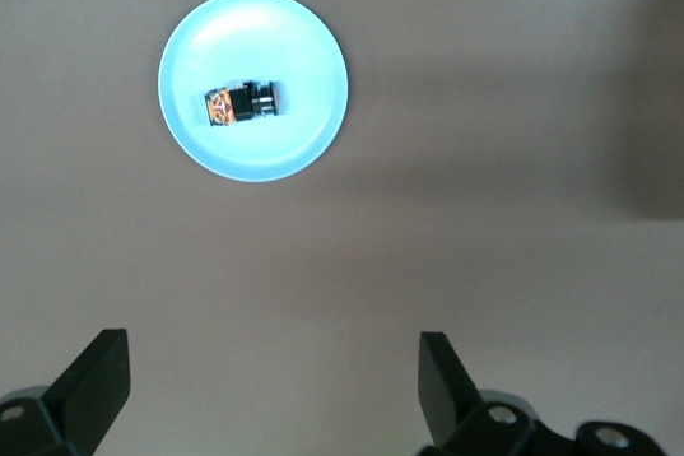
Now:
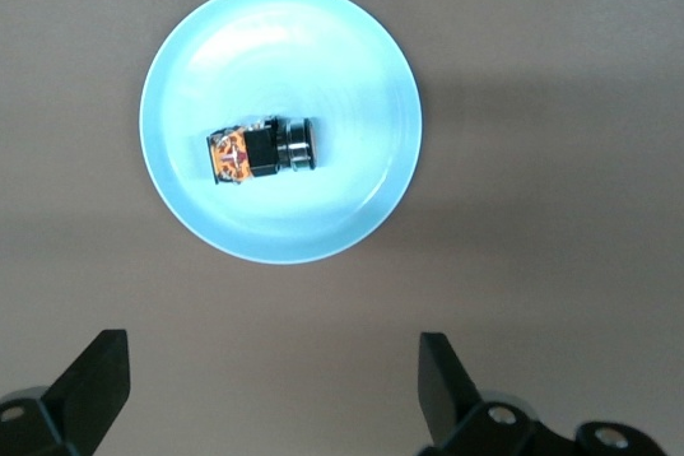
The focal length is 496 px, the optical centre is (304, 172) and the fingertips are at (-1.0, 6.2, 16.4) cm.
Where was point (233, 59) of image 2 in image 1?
[221, 41]
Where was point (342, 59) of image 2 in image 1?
[294, 41]
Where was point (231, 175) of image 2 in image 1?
[221, 120]
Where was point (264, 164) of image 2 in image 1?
[244, 111]
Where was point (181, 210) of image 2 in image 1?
[188, 147]
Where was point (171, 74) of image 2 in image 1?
[178, 52]
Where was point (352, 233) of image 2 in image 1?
[305, 159]
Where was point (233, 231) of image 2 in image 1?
[223, 160]
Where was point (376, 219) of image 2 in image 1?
[320, 149]
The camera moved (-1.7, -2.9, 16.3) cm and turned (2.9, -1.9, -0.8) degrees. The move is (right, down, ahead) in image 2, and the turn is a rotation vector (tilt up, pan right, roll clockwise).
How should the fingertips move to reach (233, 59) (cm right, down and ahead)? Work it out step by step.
In image 1: (221, 41)
Lens distortion: small
Without the rotation = (221, 41) rotated by (-2.9, 1.9, 0.8) degrees = (240, 67)
Parallax in y = 67 - 59 = 8 px, too small to triangulate
Depth by eye ≈ 32.7 cm
Right of the camera = (x - centre x) × depth / focal length = (233 - 304) × 32.7 / 496 = -4.7 cm
Down from the camera = (y - centre y) × depth / focal length = (59 - 172) × 32.7 / 496 = -7.4 cm
From the fingertips = (right, down, depth) - fingertips = (-4.7, -7.4, 32.7) - (-1.0, 6.2, 16.4) = (-3.7, -13.6, 16.3) cm
Between the fingers? no
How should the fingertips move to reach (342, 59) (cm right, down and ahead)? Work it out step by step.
In image 1: (294, 41)
Lens distortion: small
Without the rotation = (294, 41) rotated by (-2.9, 1.9, 0.8) degrees = (312, 68)
Parallax in x = 312 - 342 = -30 px
Pixels from centre = 312 - 304 = 8 px
Depth = (focal length × move right - pixels from centre × move ahead) / parallax = (496 × (-1.7) - 8 × 16.3) / (-30) = (-843.2 - 130.4) / (-30) = -973.6 / (-30) = 32.5 cm
Right of the camera = (x - centre x) × depth / focal length = (342 - 304) × 32.5 / 496 = 2.5 cm
Down from the camera = (y - centre y) × depth / focal length = (59 - 172) × 32.5 / 496 = -7.4 cm
From the fingertips = (right, down, depth) - fingertips = (2.5, -7.4, 32.5) - (-1.0, 6.2, 16.4) = (3.5, -13.6, 16.1) cm
Between the fingers? no
